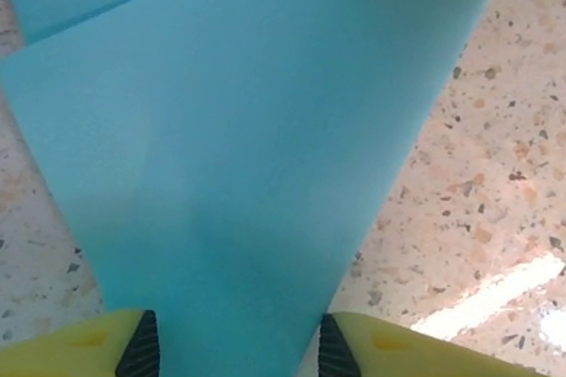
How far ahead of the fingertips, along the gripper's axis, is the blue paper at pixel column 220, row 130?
Roughly 2.4 cm.
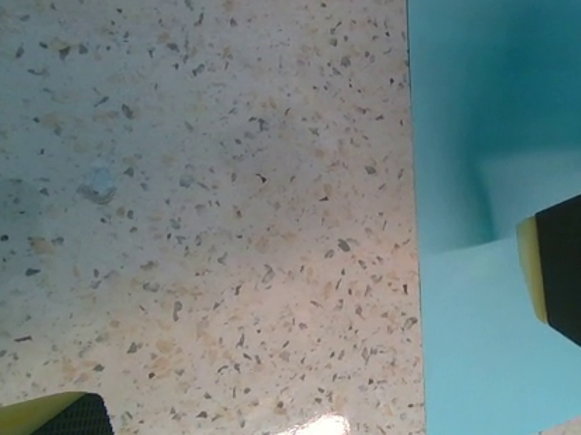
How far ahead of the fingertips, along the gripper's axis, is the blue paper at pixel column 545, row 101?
Roughly 16.4 cm.
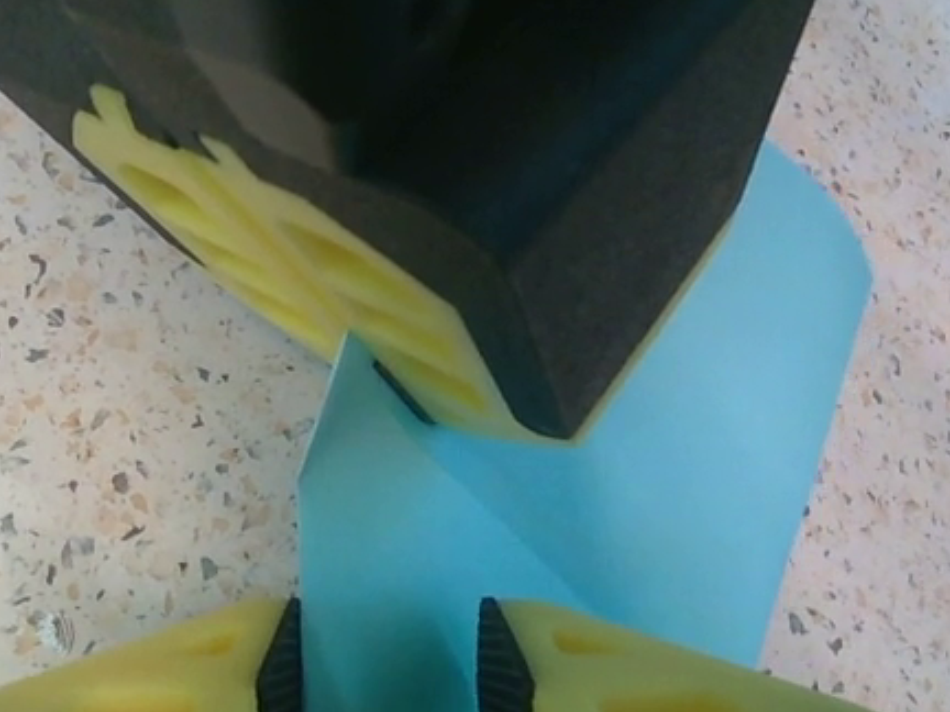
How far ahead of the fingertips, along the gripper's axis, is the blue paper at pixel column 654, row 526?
Roughly 4.4 cm.
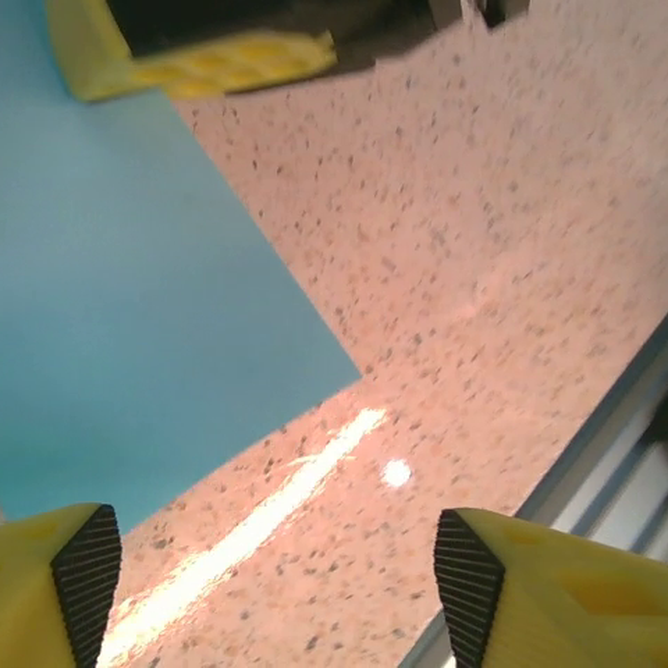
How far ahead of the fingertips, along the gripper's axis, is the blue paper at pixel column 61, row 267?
Roughly 8.1 cm.
